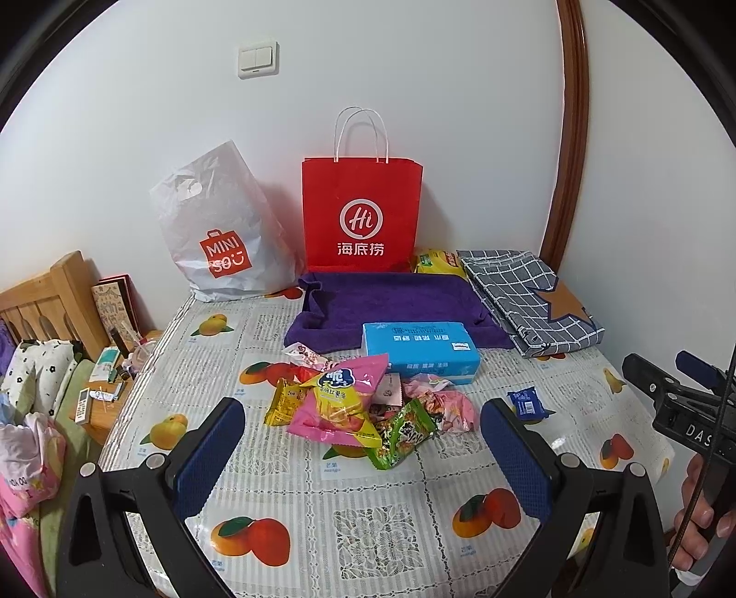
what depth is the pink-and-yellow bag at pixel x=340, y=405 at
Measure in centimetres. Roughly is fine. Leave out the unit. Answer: 26
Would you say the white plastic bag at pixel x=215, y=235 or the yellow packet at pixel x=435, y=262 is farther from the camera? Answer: yellow packet
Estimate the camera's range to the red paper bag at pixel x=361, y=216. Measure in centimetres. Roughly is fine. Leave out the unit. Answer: 52
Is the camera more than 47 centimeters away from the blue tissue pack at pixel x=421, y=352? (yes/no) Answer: No
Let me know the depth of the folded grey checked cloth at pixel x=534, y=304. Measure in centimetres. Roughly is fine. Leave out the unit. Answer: 54
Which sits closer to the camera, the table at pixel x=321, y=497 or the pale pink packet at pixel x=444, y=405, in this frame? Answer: table
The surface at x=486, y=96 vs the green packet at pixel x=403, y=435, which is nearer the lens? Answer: green packet at pixel x=403, y=435
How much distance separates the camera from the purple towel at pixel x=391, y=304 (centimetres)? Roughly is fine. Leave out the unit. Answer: 55
